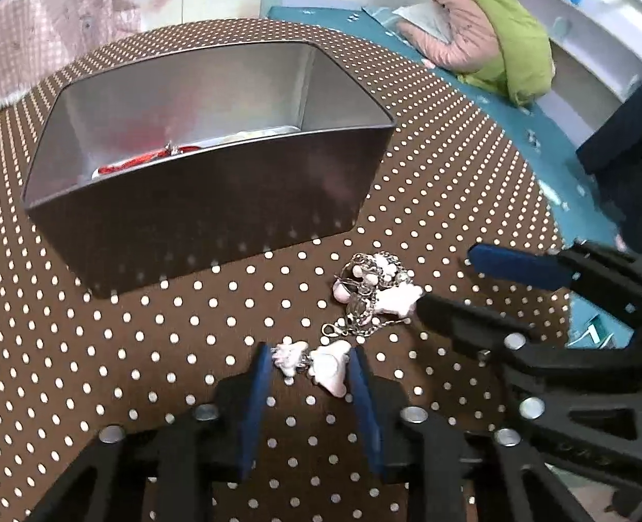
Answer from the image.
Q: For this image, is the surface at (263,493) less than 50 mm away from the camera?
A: no
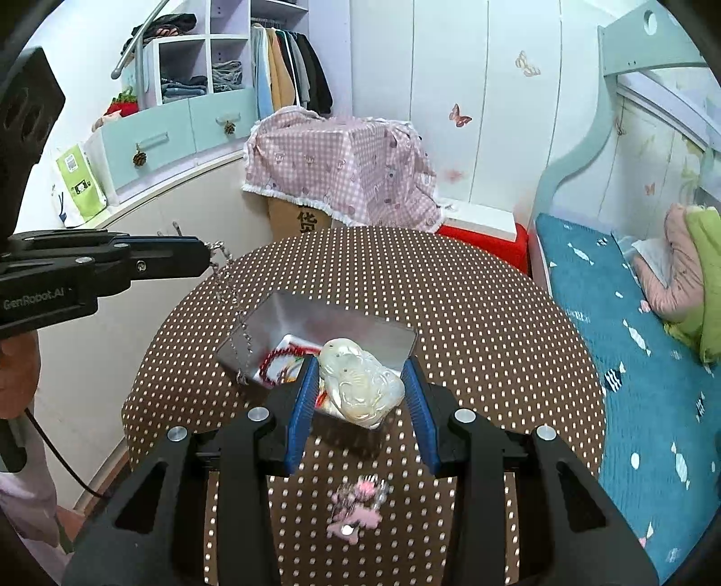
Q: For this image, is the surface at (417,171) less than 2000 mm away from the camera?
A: yes
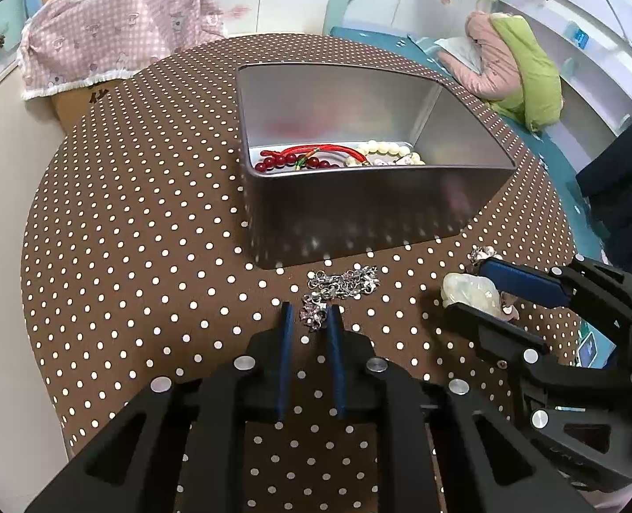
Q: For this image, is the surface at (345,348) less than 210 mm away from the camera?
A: yes
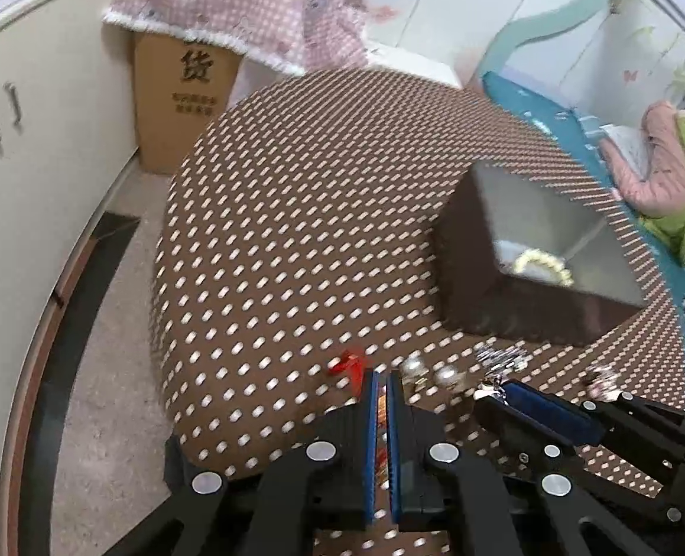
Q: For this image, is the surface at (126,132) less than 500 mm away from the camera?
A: no
